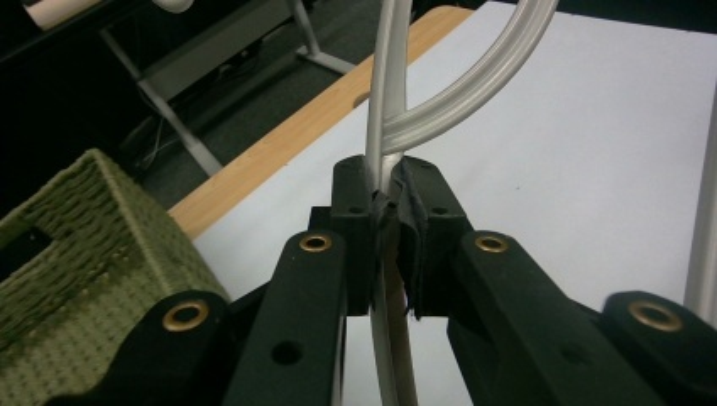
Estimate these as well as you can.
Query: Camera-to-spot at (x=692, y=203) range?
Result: About 11.4in
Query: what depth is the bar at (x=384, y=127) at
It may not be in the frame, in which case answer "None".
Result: About 4.0in
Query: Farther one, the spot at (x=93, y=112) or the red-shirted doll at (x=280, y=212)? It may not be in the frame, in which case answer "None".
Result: None
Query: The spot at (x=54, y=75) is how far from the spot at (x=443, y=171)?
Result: About 62.4in
